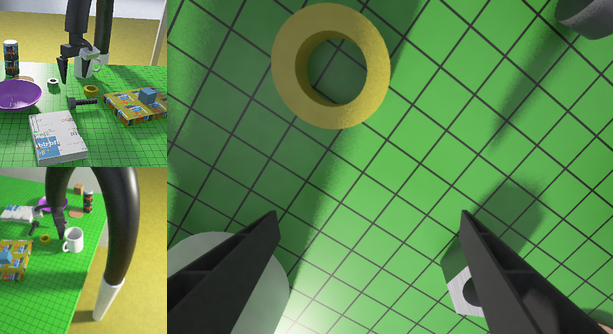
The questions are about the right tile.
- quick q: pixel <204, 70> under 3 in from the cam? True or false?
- false
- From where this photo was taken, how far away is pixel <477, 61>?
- 5.3 in
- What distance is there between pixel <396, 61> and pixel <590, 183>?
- 5.3 in
